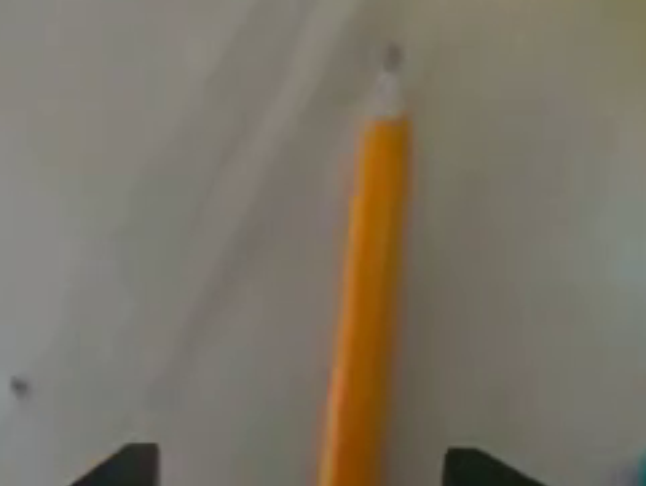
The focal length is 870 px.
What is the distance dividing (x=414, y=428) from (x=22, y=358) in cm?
6.3

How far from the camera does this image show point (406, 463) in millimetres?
124

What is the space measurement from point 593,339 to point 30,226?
0.090 metres

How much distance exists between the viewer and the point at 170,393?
0.432 feet

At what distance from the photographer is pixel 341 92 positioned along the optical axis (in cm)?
14.4

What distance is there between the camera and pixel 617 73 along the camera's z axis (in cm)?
13.9

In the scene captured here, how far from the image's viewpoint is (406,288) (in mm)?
132

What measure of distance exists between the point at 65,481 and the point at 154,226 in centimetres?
4.3

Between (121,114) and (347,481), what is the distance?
2.82 inches

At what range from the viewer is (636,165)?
0.440 ft

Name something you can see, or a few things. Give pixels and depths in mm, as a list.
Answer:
- orange pencil [352, 336]: 129 mm

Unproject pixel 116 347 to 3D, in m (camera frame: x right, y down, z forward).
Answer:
(-0.033, 0.017, 0.135)

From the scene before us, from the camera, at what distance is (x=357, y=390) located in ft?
0.414

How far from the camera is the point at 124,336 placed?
0.135 meters

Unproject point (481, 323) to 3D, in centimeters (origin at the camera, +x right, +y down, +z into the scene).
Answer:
(2.3, 1.2, 12.9)
